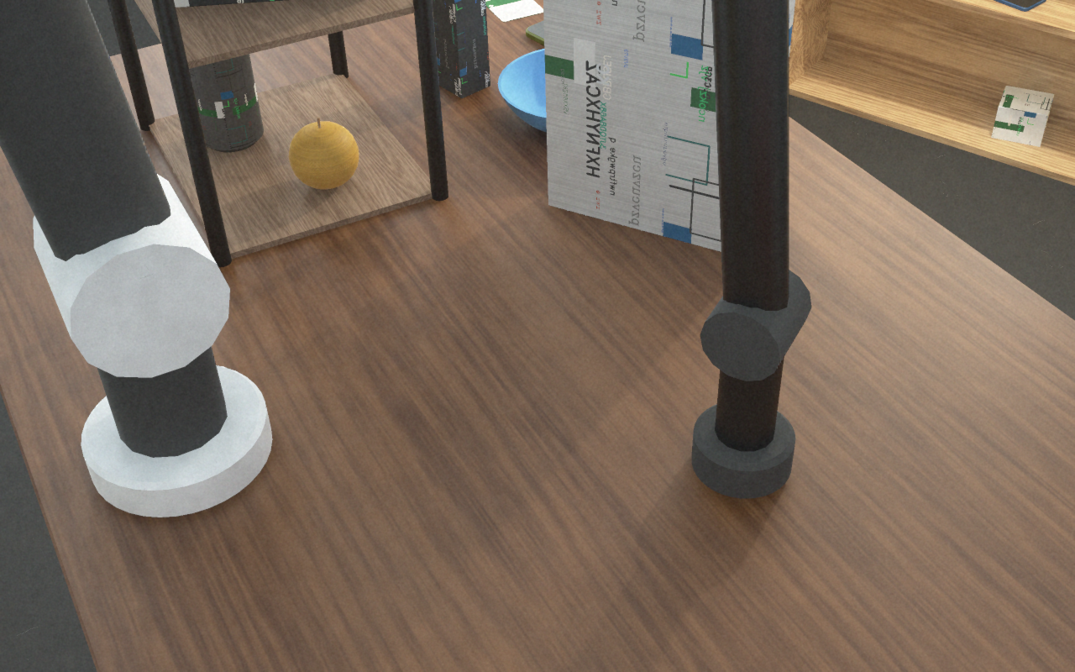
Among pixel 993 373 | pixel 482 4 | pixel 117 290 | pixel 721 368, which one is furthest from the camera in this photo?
pixel 482 4

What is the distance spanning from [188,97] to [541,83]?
42.0cm

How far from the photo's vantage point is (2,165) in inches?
49.63

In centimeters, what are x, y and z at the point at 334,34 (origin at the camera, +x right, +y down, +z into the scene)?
(-21.0, -31.2, 133.8)

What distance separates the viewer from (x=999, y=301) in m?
1.060

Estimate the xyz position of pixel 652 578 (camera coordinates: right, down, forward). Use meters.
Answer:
(0.076, 0.159, 0.849)

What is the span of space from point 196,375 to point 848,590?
0.455 m

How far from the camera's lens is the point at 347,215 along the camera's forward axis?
1.169m

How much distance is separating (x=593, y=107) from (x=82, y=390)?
18.62 inches

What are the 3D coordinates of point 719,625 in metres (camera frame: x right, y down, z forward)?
(0.115, 0.183, 0.819)

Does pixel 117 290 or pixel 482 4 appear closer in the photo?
pixel 117 290

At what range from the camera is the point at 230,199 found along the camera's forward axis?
3.915 feet

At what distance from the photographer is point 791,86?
290.3 cm

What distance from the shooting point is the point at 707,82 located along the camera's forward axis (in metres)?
1.026

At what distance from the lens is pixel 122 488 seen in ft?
2.901

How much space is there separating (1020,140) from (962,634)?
2.110 m

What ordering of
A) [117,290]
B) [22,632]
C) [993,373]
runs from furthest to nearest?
[22,632]
[993,373]
[117,290]

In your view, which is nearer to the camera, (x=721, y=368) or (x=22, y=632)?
(x=721, y=368)

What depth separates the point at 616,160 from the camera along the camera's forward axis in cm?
111.5

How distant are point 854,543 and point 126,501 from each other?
0.498 metres

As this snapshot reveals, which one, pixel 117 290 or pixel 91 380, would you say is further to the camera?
pixel 91 380

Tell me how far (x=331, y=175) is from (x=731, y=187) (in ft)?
1.679

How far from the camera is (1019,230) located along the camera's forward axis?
2488mm
